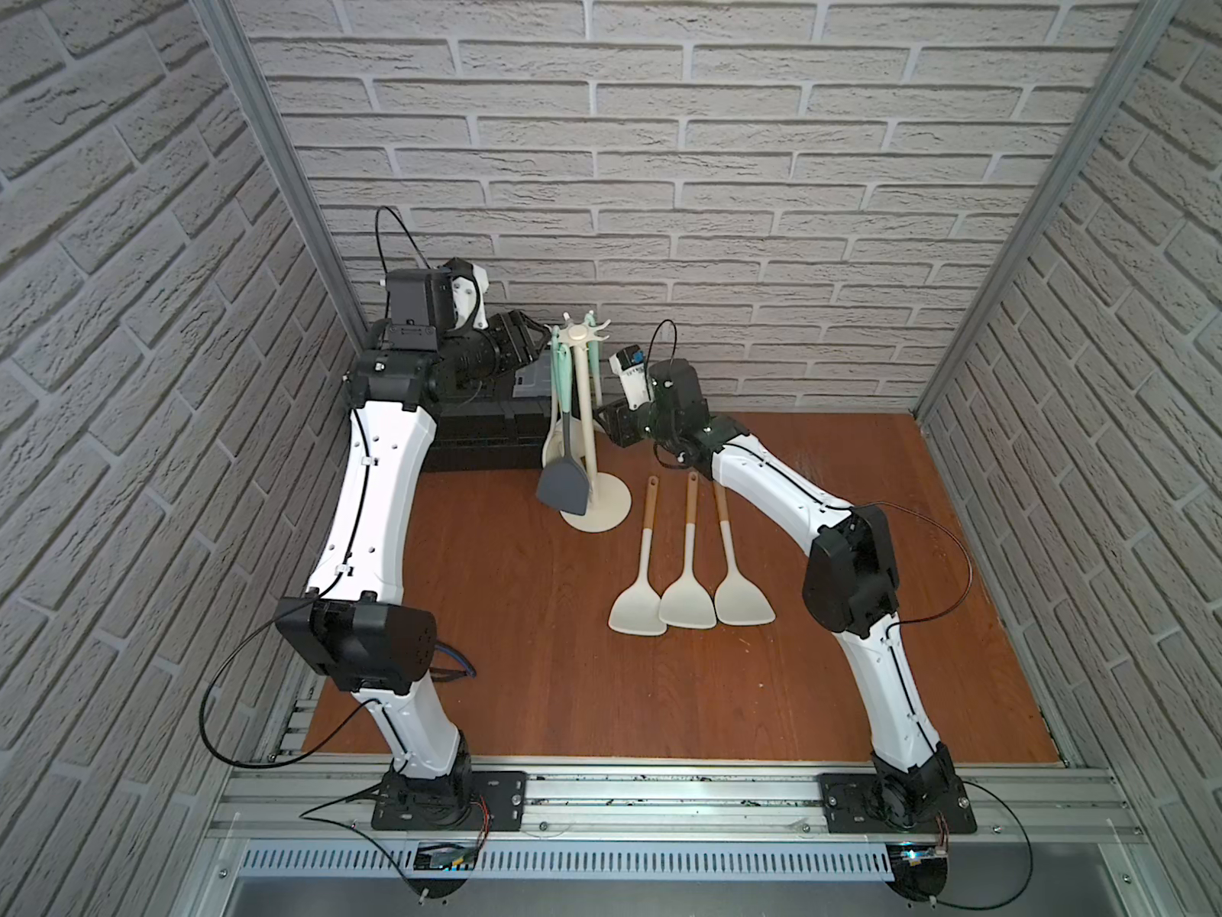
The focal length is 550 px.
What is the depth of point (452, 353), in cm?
61.6
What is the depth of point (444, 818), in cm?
68.9
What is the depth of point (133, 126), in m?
0.595
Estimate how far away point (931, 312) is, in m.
1.079
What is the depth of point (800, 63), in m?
0.761
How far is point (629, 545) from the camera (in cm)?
101.7
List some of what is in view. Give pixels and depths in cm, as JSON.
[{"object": "cream spatula mint handle", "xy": [593, 349], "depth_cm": 83.0}, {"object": "grey spatula mint handle", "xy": [564, 484], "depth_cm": 91.6}, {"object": "cream utensil rack stand", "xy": [609, 504], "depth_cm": 106.6}, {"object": "blue handled pliers", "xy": [438, 674], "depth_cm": 86.8}, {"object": "aluminium mounting rail", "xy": [318, 804], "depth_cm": 62.4}, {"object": "black plastic toolbox", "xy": [484, 435], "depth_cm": 102.6}]
